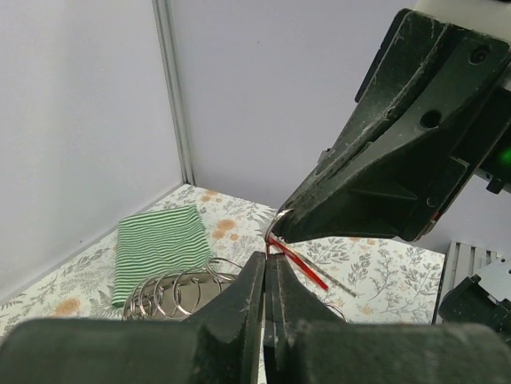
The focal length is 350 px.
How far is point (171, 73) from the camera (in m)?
0.868
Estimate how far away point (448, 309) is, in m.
0.453
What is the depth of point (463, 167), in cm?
16.5
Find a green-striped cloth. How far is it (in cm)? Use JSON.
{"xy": [161, 242], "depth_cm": 75.8}
